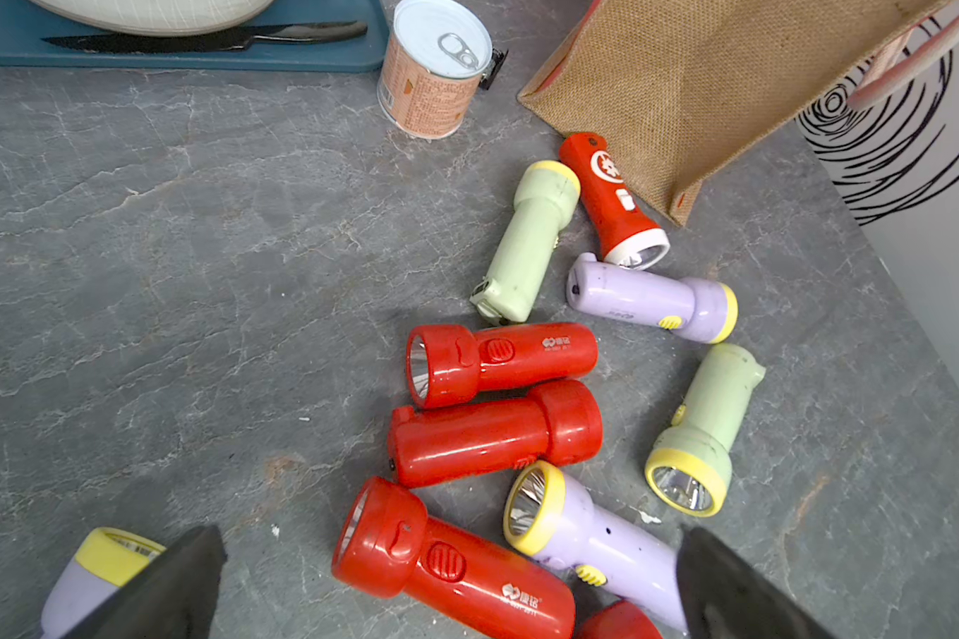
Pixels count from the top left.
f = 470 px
Input: If the red flashlight seen at <461, 362> slides left in the image, does the sideways gap between it and the lilac flashlight seen at <691, 307> get smaller?
Output: no
Input: If tape were laid horizontally from the left edge of the picture, which would it reach using less tape, the lilac flashlight seen at <691, 307> or the red flashlight seen at <461, 362>?
Output: the red flashlight
Input: Picture a shutter sliding up over the image from the bottom. Which gets covered first: the pale green flashlight seen at <550, 186> or the red flashlight seen at <461, 362>?
Output: the red flashlight
